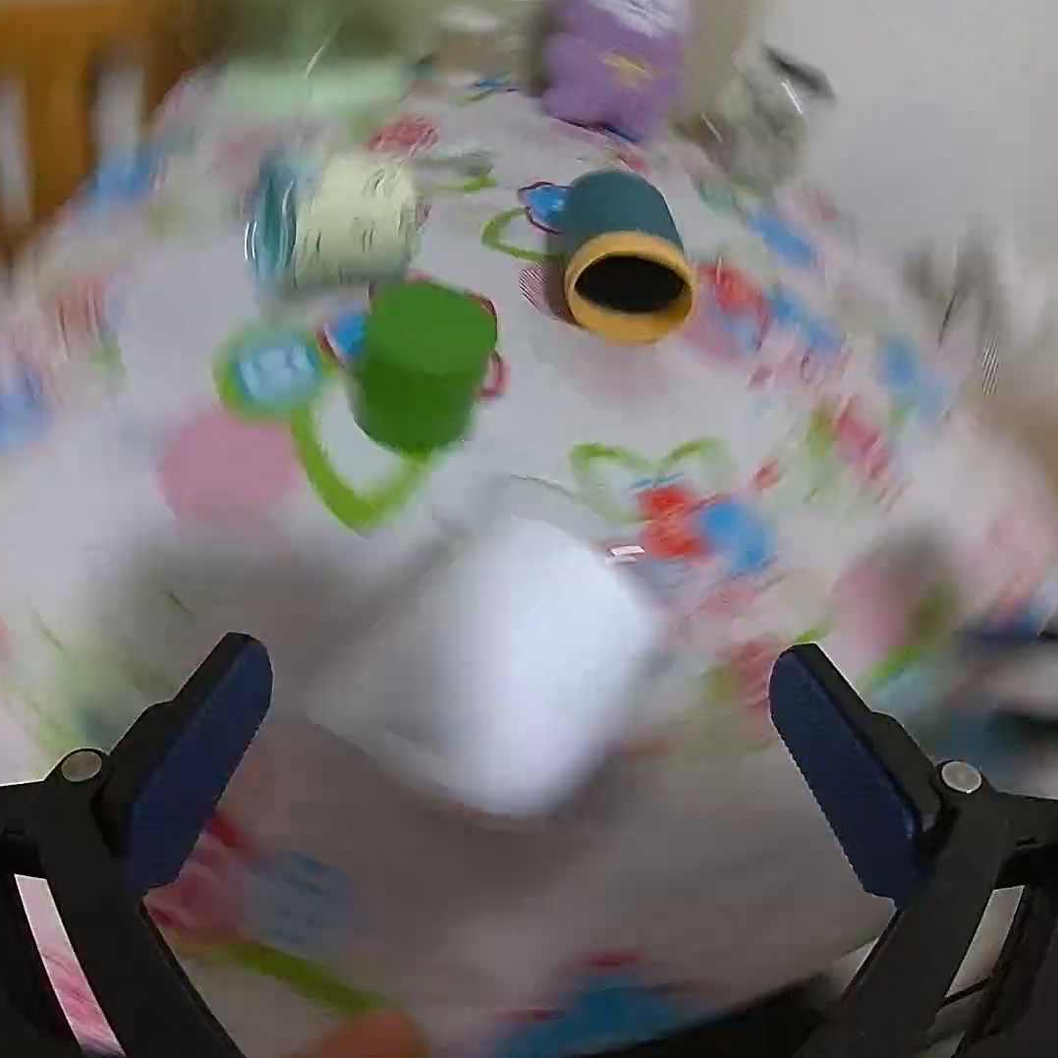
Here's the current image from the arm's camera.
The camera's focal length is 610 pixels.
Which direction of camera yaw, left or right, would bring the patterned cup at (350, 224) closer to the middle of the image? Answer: Left.
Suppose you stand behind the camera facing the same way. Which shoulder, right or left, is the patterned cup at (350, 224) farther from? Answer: Right.
